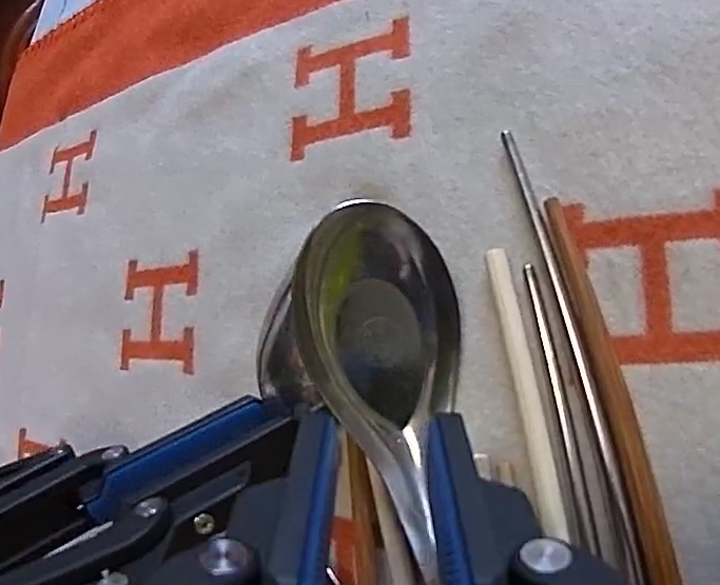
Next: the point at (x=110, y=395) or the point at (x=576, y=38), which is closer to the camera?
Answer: The point at (x=576, y=38).
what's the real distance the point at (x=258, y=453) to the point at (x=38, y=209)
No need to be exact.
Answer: 230 millimetres.
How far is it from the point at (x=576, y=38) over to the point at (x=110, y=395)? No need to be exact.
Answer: 213 millimetres.
